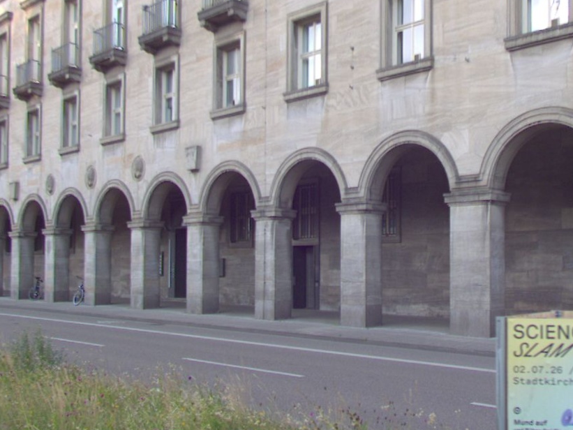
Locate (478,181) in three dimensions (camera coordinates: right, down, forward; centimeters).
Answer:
(448, -76, 1589)

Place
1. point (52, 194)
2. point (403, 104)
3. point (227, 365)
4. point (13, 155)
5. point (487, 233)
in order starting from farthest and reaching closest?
point (13, 155), point (52, 194), point (403, 104), point (487, 233), point (227, 365)

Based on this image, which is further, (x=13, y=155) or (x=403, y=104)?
(x=13, y=155)

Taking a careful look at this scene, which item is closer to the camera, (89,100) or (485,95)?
(485,95)

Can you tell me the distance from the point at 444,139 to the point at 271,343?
632cm

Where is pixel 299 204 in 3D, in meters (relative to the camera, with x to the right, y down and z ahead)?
(0.54, -0.37, 25.70)

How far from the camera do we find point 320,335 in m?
17.4

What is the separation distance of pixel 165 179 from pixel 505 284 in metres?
13.8

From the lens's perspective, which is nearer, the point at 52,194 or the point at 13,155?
the point at 52,194

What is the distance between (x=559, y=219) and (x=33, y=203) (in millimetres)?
24465

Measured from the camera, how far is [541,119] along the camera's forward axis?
48.6 ft

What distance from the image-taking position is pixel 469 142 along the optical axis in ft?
53.2

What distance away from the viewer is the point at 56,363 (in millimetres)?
9049

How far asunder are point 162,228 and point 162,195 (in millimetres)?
1288

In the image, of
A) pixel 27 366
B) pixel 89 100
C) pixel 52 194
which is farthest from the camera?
pixel 52 194

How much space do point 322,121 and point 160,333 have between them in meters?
7.27

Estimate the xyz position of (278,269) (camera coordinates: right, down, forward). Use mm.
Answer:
(-200, 1608, 21127)

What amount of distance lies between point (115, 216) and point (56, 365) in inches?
1042

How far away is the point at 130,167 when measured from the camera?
27.3 meters

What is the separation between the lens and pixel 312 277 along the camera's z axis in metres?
25.6

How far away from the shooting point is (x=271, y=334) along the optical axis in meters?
18.4

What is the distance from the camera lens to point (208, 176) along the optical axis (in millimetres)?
23641

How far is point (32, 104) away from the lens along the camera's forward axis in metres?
34.1
